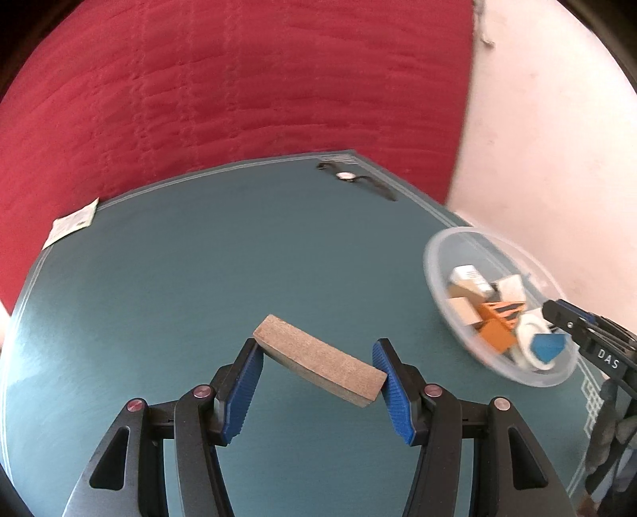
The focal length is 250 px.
Judging by eye, the teal table at column 179, row 259 is 25 centimetres from the camera.
The real-world distance between the wristwatch at column 350, row 176 and the flat tan block at column 319, row 364 is approximately 40 centimetres.
The point at column 305, row 146 lies at a distance from the point at column 499, row 226 of about 71 centimetres.
Measured from the camera, the flat tan block at column 319, row 364 is 10 centimetres away.
In camera coordinates, the point at column 499, row 226 has a depth of 70 centimetres.
From where the picture was taken, the red quilted cover at column 239, row 80 is about 36 centimetres away.
The distance from the camera to the wristwatch at column 350, row 176 is 42 centimetres.
